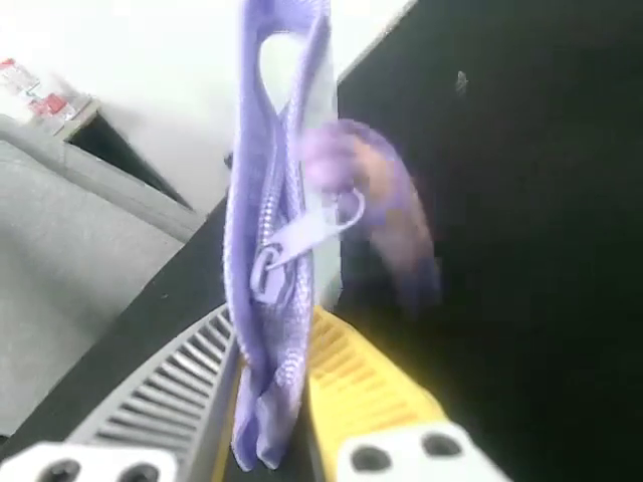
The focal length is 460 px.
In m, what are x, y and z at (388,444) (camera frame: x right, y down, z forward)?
(0.013, 0.034, 0.076)

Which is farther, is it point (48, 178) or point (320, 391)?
point (48, 178)

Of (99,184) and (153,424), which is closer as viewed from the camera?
(153,424)

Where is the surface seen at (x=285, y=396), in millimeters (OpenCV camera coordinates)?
(-6, 36, 103)

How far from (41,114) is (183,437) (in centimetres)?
175.6

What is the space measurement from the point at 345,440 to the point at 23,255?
51.1 centimetres

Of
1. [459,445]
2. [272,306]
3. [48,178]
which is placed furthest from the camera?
[48,178]

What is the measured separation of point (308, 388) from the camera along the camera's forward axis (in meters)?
0.097

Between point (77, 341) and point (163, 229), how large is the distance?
0.162 m

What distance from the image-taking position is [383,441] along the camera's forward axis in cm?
7.6

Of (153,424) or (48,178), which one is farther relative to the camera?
(48,178)

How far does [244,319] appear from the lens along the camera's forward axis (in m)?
0.106

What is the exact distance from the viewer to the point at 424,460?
0.245 feet

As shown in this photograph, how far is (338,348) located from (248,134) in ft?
0.191

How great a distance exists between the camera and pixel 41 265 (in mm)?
498

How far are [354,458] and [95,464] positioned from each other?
1.61 inches

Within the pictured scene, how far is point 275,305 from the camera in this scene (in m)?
0.107

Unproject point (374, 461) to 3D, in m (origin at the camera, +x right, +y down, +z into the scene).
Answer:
(0.010, 0.037, 0.076)

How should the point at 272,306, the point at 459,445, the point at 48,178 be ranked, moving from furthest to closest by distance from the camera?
the point at 48,178 → the point at 272,306 → the point at 459,445

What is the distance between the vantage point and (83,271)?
0.524 metres

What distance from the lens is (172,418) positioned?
8.6 centimetres

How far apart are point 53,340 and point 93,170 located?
197mm

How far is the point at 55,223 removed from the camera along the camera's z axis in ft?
1.669
